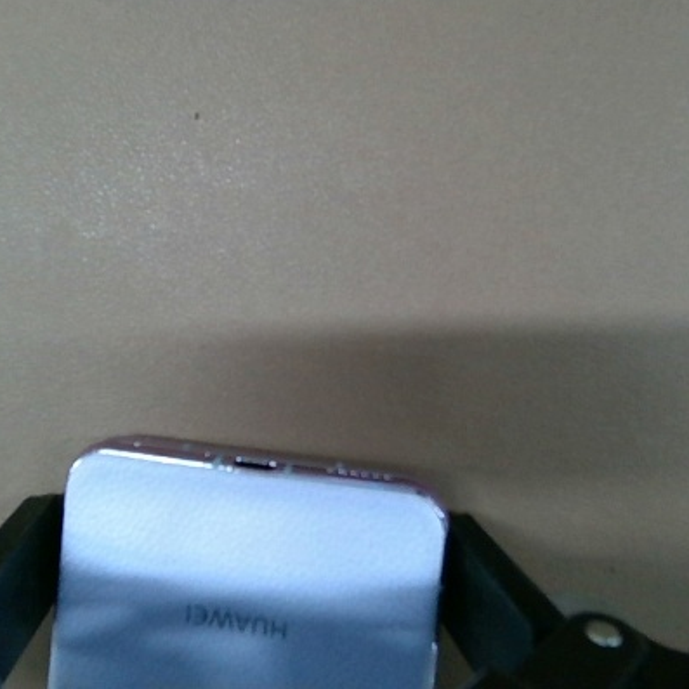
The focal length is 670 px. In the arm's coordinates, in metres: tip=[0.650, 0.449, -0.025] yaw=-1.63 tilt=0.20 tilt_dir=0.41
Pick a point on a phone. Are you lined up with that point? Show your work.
Phone: pixel (252, 585)
Where the gripper would land: (260, 519)
Offset right in the image ~ 0.004 m
Offset up in the image ~ -0.001 m
Image right, in the arm's axes = (cos(yaw), sin(yaw)) = (cos(-1.63), sin(-1.63)) = (-0.059, -0.998)
Image up, in the arm's axes = (-sin(yaw), cos(yaw)) = (0.998, -0.059)
Move = offset right * image right + offset up * image up = 0.004 * (-0.059, -0.998) + (-0.001) * (0.998, -0.059) = (-0.001, -0.004) m
Target = tip + move = (0.650, 0.449) + (-0.001, -0.004) = (0.649, 0.445) m
Length of the move = sqrt((-0.001)**2 + (-0.004)**2) = 0.004 m
Lined up (within 0.02 m)? 0.004 < 0.02, so yes
